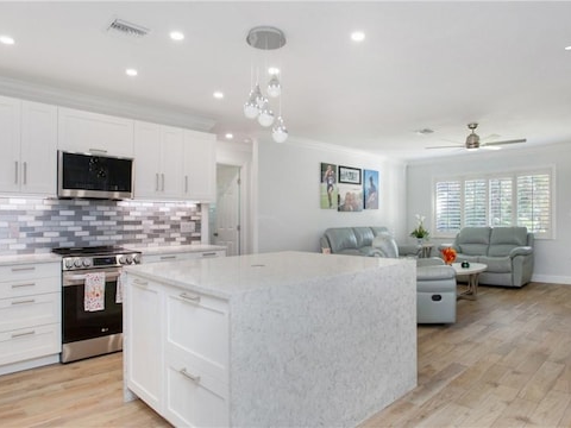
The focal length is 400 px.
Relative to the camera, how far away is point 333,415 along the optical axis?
6.85 ft

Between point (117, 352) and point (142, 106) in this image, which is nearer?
point (117, 352)

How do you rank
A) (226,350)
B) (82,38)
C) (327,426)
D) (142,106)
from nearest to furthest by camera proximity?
(226,350) < (327,426) < (82,38) < (142,106)

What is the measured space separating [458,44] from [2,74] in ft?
12.0

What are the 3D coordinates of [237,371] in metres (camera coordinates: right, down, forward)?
(-0.20, 0.67, 1.71)

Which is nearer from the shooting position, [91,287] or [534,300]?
[91,287]

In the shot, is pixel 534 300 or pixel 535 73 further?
pixel 534 300

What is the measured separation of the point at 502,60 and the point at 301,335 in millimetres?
2650

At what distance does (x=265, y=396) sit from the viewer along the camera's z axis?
1.80 meters

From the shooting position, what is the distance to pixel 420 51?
292cm

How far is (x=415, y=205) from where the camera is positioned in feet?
28.0

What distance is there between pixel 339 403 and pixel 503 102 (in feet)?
11.9

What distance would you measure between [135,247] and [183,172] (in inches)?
37.6

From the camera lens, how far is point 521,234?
21.8ft

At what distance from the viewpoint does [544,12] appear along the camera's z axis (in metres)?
2.33

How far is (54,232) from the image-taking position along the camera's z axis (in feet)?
12.5

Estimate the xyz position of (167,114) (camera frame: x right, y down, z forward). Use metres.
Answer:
(-1.35, -1.14, 4.63)

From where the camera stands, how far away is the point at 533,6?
227 centimetres

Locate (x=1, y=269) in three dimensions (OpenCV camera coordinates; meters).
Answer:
(-2.15, 0.42, 3.10)

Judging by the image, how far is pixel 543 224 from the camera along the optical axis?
22.3 feet

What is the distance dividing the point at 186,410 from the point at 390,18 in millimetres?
2504

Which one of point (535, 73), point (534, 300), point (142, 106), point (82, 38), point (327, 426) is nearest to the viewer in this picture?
point (327, 426)

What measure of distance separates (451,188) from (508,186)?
3.51 feet
